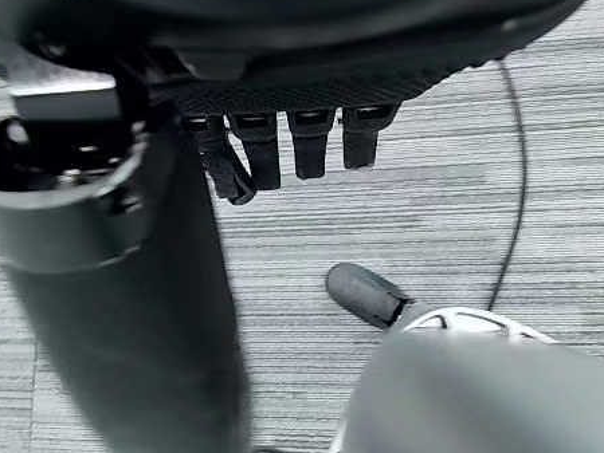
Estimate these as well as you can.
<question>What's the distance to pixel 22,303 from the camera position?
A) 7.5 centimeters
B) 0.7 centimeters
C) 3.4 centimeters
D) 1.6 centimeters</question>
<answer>A</answer>
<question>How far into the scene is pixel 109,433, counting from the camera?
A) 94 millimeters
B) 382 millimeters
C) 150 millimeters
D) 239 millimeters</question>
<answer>A</answer>
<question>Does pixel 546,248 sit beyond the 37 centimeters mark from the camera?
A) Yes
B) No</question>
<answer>A</answer>
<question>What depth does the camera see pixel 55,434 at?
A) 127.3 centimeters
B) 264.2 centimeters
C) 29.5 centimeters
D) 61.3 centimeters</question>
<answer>D</answer>
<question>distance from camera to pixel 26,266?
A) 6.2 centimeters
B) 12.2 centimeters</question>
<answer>A</answer>
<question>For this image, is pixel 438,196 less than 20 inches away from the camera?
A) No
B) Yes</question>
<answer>A</answer>
